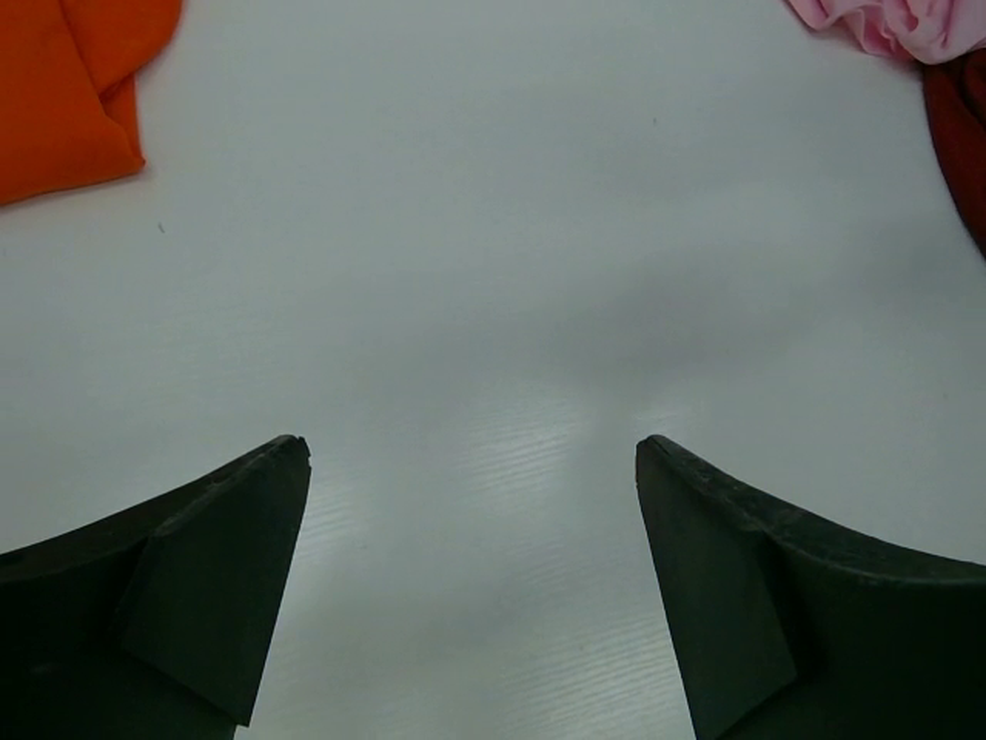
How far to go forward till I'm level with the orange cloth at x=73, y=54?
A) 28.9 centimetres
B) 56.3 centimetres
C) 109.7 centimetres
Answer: A) 28.9 centimetres
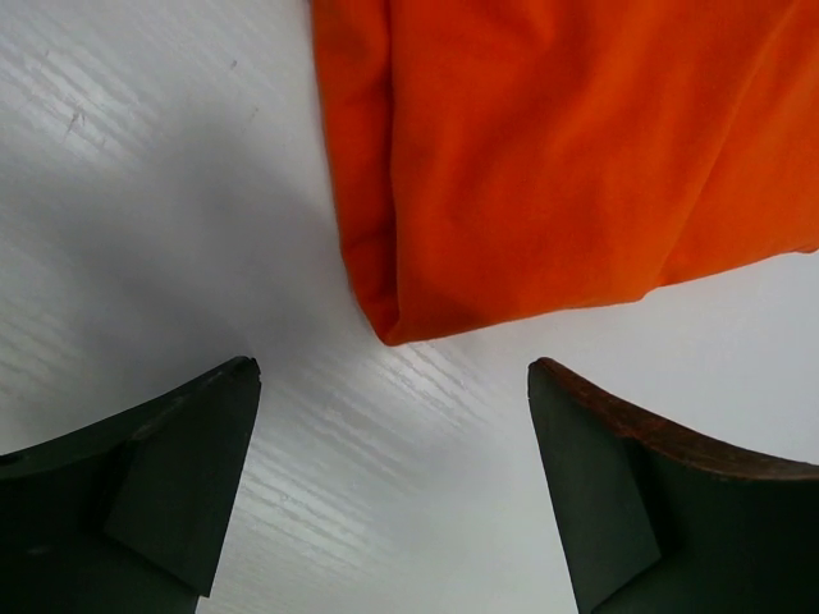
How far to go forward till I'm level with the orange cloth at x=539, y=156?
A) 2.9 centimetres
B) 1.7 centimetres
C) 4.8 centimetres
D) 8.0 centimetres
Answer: C) 4.8 centimetres
